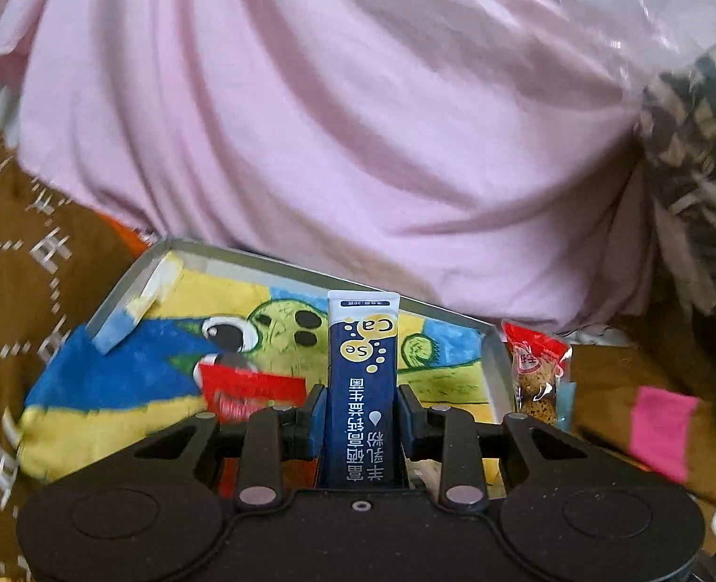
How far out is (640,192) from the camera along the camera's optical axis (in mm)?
360

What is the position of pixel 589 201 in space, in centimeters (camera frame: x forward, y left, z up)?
(37.4, -29.8, 12.0)

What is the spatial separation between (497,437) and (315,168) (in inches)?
10.74

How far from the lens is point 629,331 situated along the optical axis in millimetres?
363

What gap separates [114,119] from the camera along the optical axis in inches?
10.03

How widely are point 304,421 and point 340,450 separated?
1.20 inches

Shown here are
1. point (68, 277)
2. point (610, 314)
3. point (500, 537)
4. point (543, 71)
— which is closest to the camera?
point (500, 537)

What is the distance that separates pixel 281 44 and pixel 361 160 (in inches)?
5.62

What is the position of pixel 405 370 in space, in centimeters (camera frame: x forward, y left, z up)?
(30.9, -4.3, -7.1)

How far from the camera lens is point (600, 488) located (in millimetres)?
51

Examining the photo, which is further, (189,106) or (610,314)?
(610,314)

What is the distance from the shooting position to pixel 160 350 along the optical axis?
0.806ft

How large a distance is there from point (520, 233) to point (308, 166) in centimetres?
24.5

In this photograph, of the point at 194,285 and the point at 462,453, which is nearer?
the point at 462,453

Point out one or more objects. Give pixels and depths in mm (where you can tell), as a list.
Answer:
- dark blue stick sachet (361, 361): 146 mm
- red snack packet (250, 392): 222 mm
- brown snack (539, 375): 189 mm
- brown patterned cloth (33, 267)
- shallow grey tray (136, 271): 263 mm

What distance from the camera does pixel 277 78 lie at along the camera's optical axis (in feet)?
0.93

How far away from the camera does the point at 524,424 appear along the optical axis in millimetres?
89

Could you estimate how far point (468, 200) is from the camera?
1.076 feet
